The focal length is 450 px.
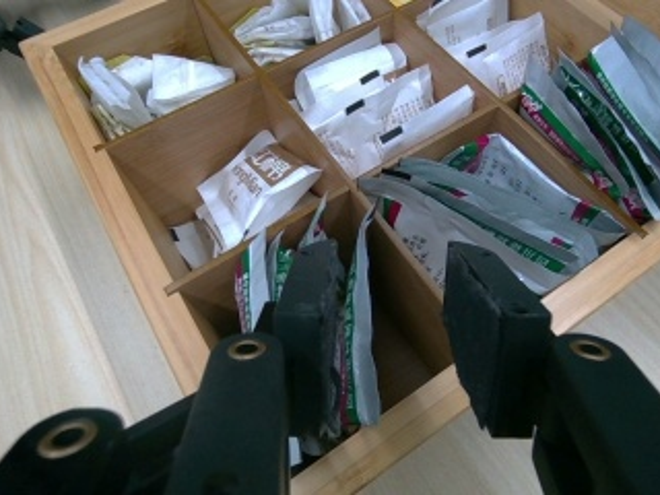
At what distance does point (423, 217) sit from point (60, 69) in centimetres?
16.5

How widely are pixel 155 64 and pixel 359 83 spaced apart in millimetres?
100

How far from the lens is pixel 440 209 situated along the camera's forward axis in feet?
0.496

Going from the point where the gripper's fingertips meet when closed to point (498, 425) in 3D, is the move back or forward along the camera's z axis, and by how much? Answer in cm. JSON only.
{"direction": "back", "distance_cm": 3.7}

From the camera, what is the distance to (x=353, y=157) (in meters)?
0.201

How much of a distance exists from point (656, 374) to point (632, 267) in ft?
0.295

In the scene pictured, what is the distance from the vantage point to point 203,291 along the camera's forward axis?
155 millimetres

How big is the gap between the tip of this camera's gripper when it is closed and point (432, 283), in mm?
34

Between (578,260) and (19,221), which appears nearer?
(578,260)

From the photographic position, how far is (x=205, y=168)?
0.211 meters

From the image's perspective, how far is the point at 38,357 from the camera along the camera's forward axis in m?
0.215

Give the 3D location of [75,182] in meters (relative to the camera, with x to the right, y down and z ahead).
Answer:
(-0.144, -0.037, 0.260)

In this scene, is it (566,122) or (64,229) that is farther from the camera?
(64,229)

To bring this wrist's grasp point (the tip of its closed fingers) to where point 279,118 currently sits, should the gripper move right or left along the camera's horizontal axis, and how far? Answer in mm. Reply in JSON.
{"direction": "left", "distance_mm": 36}

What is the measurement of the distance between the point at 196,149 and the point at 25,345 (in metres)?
0.125

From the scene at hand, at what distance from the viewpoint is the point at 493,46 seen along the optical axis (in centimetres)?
20.3

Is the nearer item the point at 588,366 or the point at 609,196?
the point at 588,366

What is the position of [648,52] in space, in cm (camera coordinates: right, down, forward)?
(12.3, -7.5, 16.6)

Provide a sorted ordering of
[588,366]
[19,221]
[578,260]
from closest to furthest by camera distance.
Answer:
[588,366], [578,260], [19,221]

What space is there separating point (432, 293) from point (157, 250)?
93mm

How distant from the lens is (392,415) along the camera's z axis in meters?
0.124

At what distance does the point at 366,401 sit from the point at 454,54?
0.159 m

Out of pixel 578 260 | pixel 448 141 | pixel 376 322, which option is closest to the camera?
pixel 578 260

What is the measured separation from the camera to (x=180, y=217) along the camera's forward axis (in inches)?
8.94

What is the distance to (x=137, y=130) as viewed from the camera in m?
0.177

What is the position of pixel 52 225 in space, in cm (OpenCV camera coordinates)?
(-14.9, -1.2, 24.7)

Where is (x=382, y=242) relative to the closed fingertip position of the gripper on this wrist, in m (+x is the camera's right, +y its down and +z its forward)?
(0.004, -0.008, 0.044)
